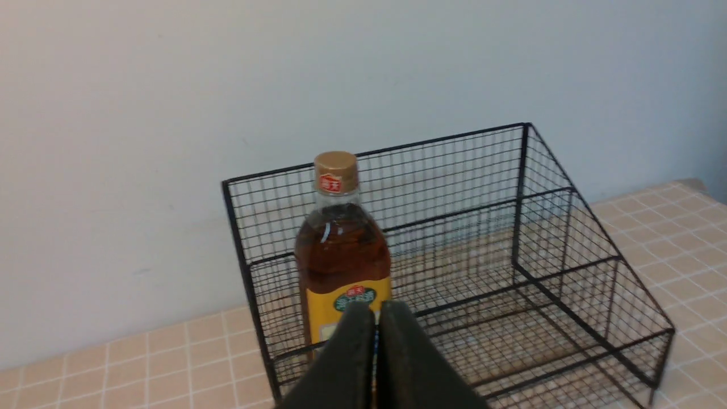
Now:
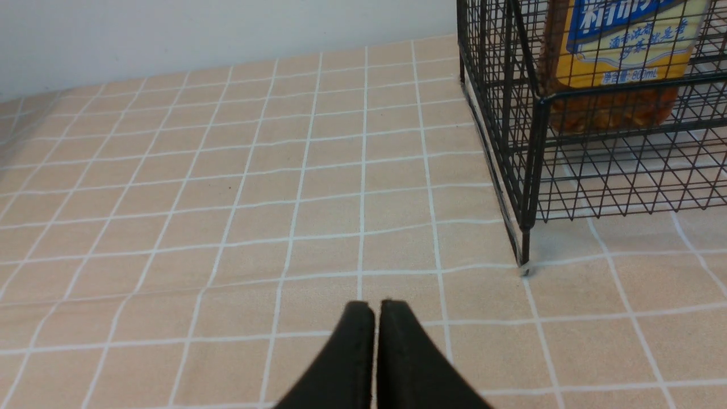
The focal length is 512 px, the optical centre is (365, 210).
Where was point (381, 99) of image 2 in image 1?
[197, 378]
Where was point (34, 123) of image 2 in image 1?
out of view
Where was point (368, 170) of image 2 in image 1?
out of view
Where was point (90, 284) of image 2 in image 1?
out of view
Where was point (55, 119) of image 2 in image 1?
out of view
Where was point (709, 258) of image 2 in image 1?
out of view
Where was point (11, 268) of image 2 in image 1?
out of view
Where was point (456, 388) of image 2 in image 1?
on the gripper
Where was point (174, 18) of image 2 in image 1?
out of view
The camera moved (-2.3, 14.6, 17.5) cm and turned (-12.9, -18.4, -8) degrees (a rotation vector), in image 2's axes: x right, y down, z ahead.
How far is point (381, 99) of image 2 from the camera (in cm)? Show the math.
In image 1: (197, 378)
Lens distortion: small
With the camera's turn undone = (197, 378) rotated by (12.9, 18.4, 8) degrees = (359, 240)
Disparity in y = 240 - 99 = 141 px
Pixels from centre = 240 - 210 = 30 px
Depth = (focal length * move down - pixels from centre * move ahead) / disparity = (512 * 14.6 - 30 * 17.5) / 141 = (7475.2 - 525) / 141 = 6950.2 / 141 = 49.3 cm
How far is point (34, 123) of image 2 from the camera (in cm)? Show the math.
In image 1: out of view, so can't triangulate
Depth by eye ≈ 53.8 cm
